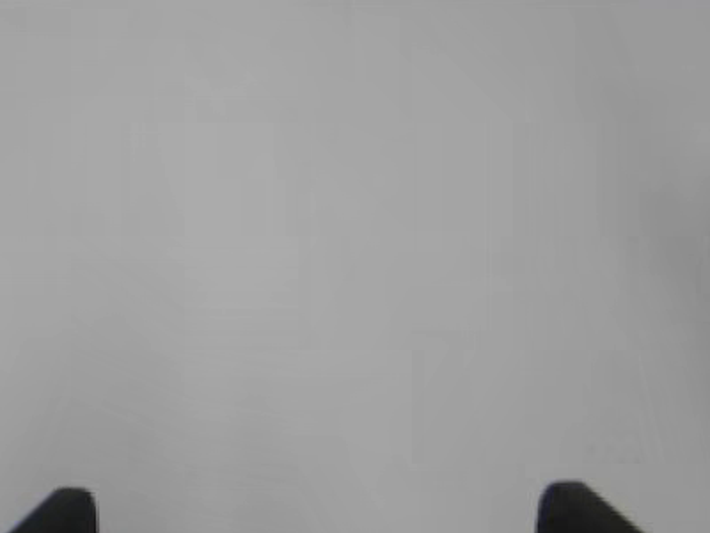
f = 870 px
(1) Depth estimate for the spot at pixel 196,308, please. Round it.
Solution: The depth is 44 centimetres.
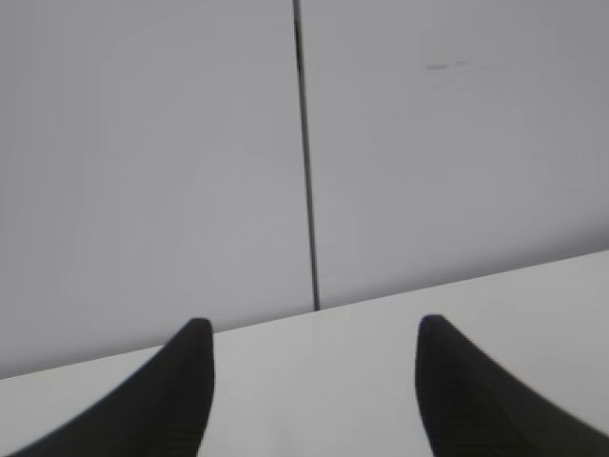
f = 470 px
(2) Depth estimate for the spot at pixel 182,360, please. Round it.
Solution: The depth is 9 centimetres.
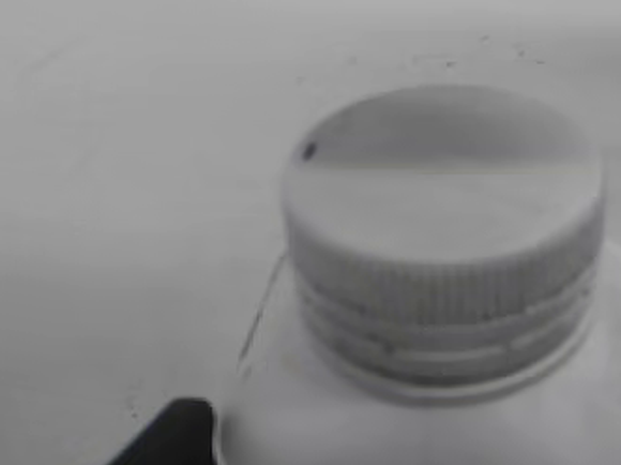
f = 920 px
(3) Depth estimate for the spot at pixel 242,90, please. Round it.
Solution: The depth is 39 centimetres.
